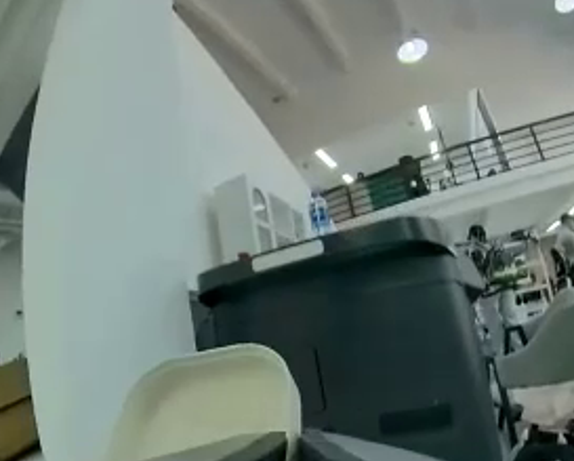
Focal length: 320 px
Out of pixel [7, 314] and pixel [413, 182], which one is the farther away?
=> pixel [413, 182]
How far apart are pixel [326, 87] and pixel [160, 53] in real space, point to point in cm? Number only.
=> 619
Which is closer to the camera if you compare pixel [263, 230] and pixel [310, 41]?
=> pixel [263, 230]
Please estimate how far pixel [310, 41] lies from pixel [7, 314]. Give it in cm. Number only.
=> 628
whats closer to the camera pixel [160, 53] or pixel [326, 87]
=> pixel [160, 53]
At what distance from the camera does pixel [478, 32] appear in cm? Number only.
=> 491
